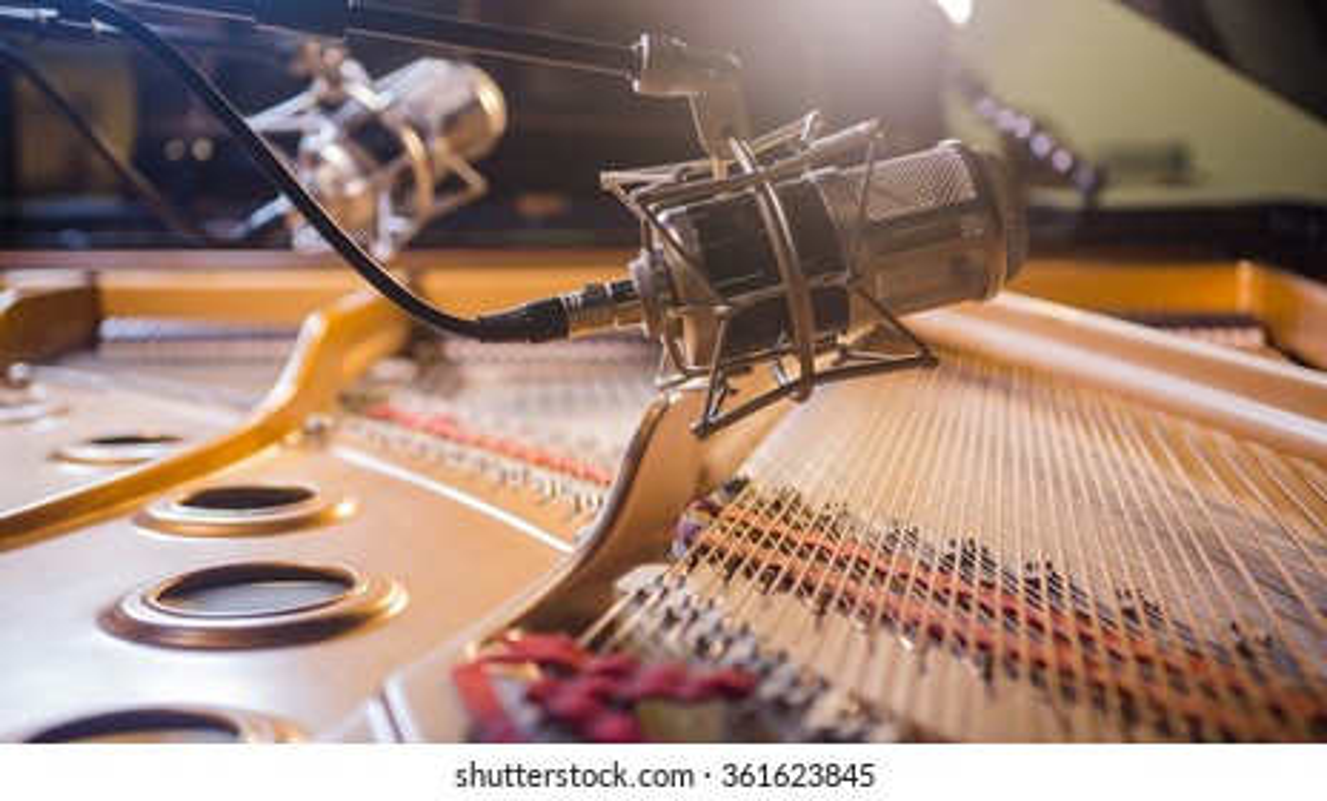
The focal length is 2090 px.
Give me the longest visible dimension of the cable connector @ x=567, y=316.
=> About 7.0 centimeters.
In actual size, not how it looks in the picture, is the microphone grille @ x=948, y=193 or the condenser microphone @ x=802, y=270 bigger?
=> The condenser microphone.
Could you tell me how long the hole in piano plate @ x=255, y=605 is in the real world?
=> About 13.3 centimeters.
